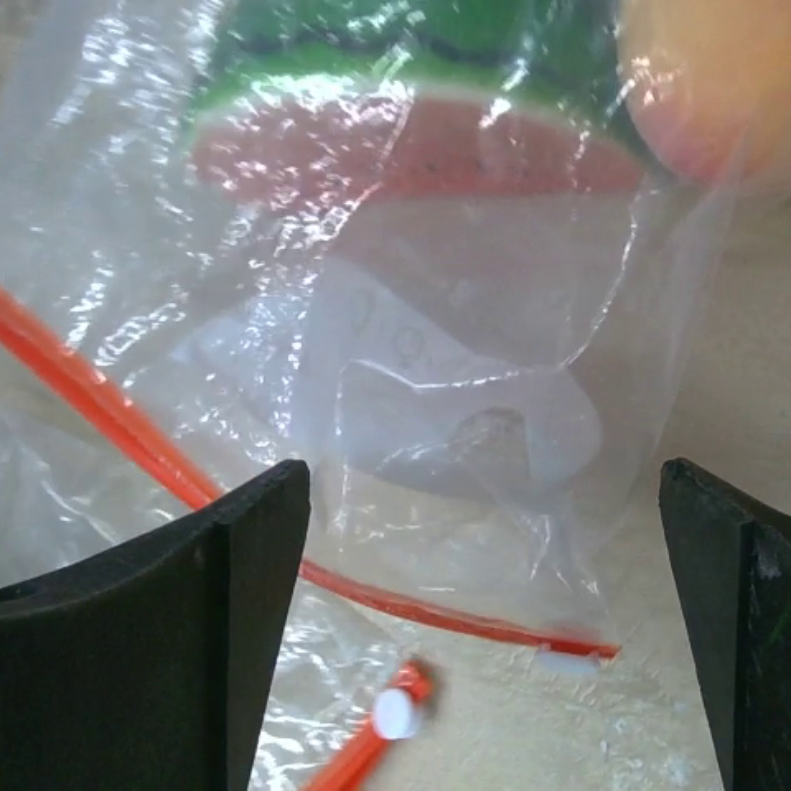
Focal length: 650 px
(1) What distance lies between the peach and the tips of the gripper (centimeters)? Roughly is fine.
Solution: The peach is 10 centimetres away.
